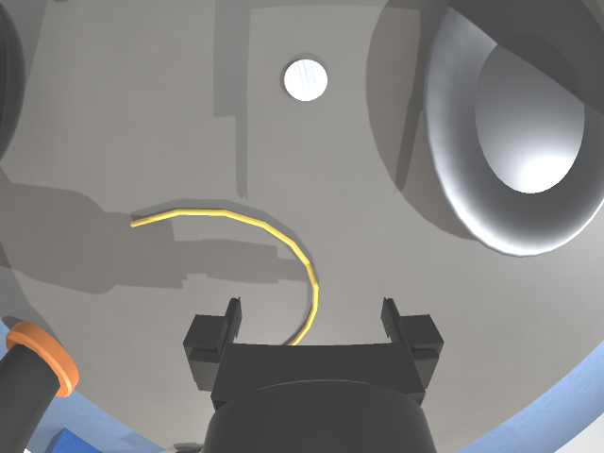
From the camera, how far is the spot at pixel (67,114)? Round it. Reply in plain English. Estimated at 15 cm.
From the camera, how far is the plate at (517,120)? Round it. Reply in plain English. Estimated at 15 cm.
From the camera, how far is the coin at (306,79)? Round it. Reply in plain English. Estimated at 15 cm.
